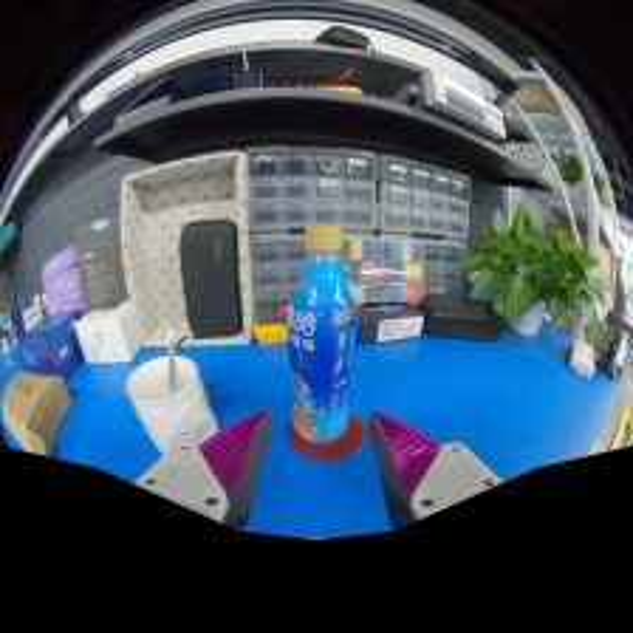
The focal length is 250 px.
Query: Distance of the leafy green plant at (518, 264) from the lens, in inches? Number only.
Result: 14.8
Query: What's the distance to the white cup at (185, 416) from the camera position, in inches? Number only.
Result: 7.5
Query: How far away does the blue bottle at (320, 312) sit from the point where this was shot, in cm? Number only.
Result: 18.3
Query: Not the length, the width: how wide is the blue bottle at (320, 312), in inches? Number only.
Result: 2.1
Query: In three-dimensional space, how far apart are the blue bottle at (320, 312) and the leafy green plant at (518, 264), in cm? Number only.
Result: 47.0
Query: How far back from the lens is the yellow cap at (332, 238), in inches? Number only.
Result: 6.9
